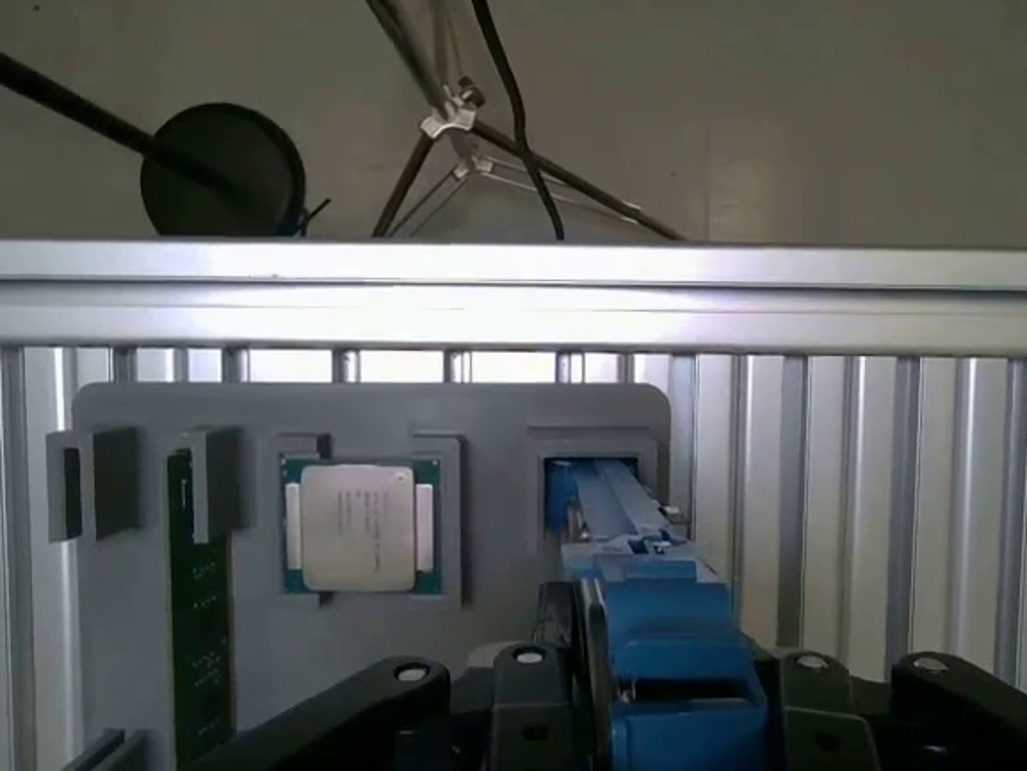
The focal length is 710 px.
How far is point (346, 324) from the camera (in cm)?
25.8
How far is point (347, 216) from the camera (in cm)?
104.0
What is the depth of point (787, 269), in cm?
25.9
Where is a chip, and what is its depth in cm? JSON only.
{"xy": [360, 527], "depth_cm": 23.4}
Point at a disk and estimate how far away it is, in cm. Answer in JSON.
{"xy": [661, 615], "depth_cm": 11.9}
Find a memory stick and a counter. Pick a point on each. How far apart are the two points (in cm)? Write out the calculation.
Memory stick: at (202, 615), depth ≈ 23.2 cm
Counter: at (883, 492), depth ≈ 25.8 cm
Gap in the image plane ≈ 24.1 cm
Depth gap = 25.8 - 23.2 = 2.6 cm
Total distance = √(gap in the image plane² + depth gap²) = √(24.1² + 2.6²) = 24.2 cm
